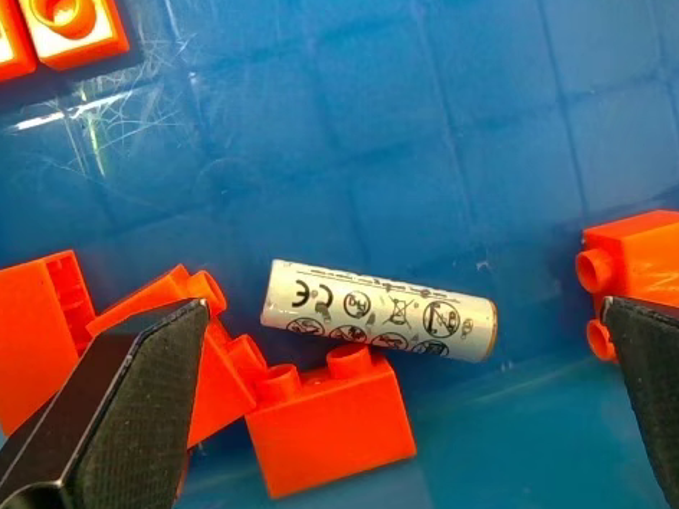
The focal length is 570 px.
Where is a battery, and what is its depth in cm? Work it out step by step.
Pixel: (311, 299)
Endpoints: (267, 292), (495, 333)
Size in pixels = sqrt((495 - 267)^2 + (333 - 292)^2) = 232 px
Actual size ≈ 5.6 cm
Distance = focal length * actual size / size in pixels = 570 * 5.6 / 232 = 13.8 cm
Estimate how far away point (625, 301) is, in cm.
9.8
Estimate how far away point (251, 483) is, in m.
0.14
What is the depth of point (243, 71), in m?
0.13
